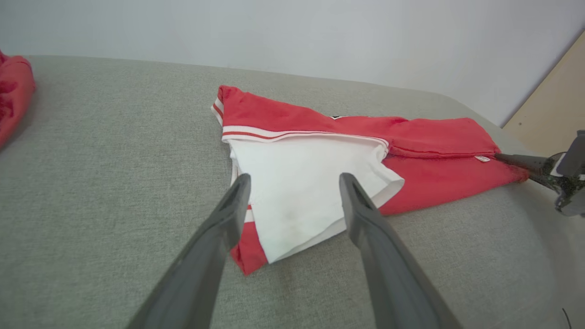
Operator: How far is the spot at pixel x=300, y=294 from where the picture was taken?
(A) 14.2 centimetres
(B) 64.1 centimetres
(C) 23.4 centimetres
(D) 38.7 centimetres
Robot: A
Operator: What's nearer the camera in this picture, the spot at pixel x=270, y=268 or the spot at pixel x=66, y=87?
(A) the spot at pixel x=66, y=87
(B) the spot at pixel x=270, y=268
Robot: B
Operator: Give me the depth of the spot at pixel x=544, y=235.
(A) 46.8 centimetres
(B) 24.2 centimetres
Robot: B
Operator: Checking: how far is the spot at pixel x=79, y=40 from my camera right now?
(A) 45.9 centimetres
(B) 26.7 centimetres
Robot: A
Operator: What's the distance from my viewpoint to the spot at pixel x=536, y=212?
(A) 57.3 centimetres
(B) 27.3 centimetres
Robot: B
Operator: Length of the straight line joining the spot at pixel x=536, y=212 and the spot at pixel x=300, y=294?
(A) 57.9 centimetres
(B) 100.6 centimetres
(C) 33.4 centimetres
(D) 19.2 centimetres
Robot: C
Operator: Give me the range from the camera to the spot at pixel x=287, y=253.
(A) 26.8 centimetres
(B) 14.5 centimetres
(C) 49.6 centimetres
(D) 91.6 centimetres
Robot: B
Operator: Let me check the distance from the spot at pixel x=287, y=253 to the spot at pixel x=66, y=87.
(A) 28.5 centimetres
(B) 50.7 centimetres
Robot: A
